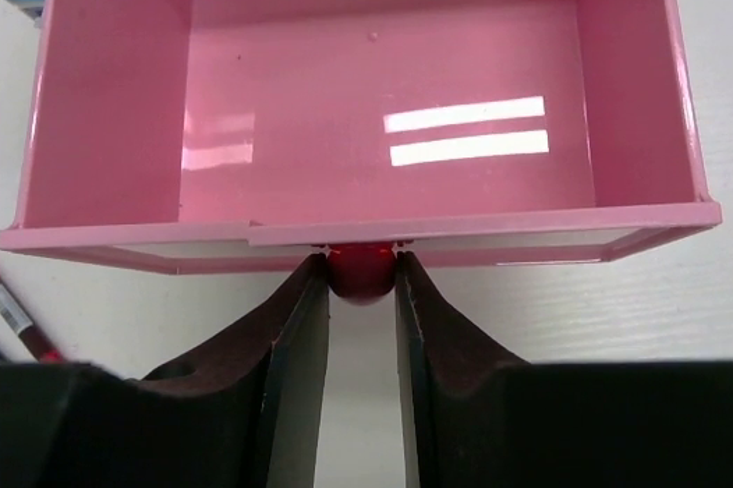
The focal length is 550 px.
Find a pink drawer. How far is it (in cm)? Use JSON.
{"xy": [304, 55], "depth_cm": 19.4}
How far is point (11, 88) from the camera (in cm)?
31.2
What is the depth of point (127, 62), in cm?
16.3
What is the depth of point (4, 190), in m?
0.30
